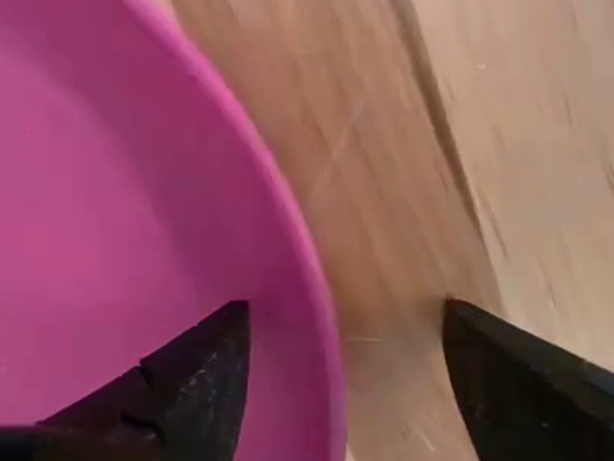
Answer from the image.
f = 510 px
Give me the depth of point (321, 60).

103 mm

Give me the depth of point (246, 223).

106 mm

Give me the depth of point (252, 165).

102 mm

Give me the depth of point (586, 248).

104 mm

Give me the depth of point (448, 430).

123 mm

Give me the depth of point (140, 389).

66 mm

